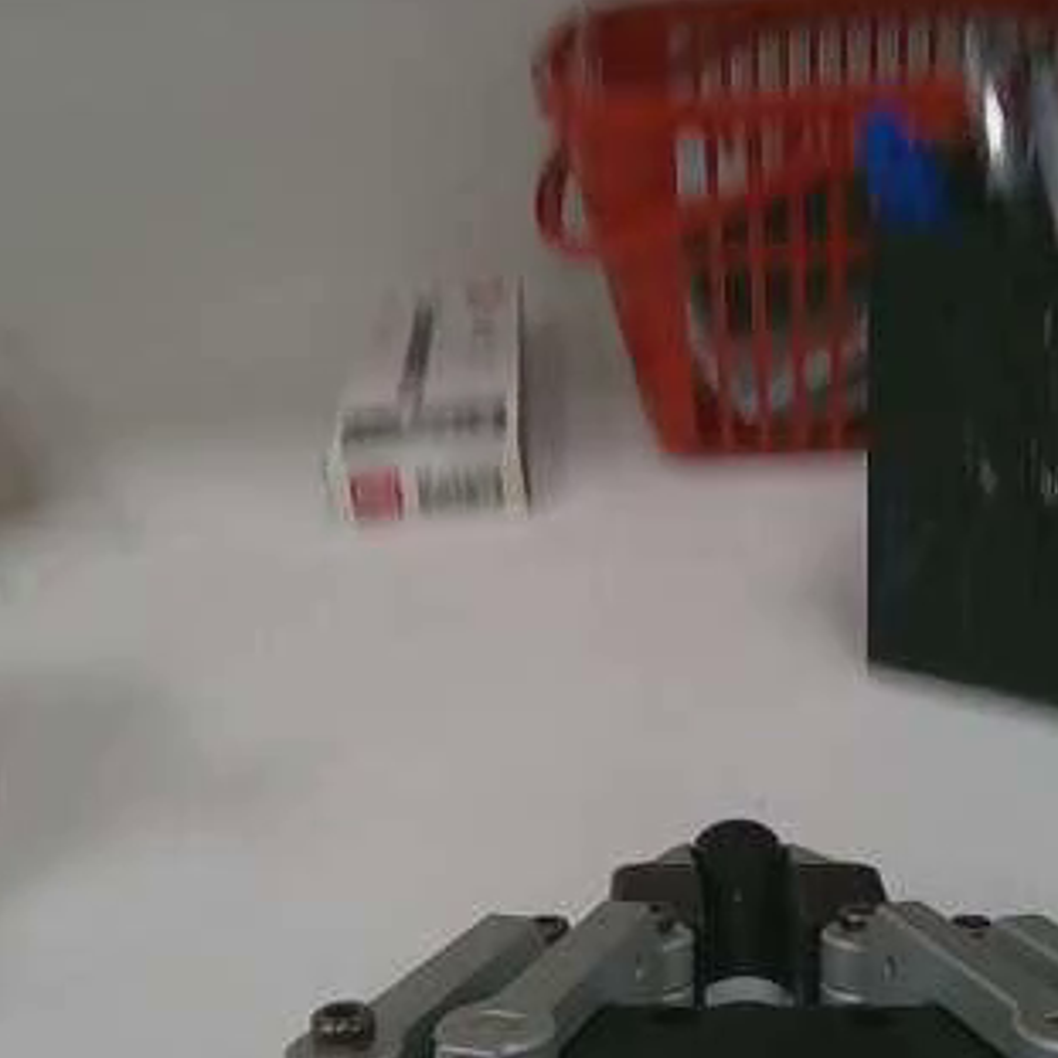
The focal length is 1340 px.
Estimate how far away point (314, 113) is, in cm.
50.8
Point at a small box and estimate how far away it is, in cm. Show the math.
Position in the image: (430, 396)
Endpoints: (337, 406), (523, 396)
Span in the image = √((523 − 337)² + (406 − 396)²) = 186 px
Real span ≈ 5.9 cm
Distance from the camera = focal length × real span / span in the image = 1340 × 5.9 / 186 = 42.5 cm
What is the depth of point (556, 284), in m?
0.539
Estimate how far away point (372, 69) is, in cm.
50.0
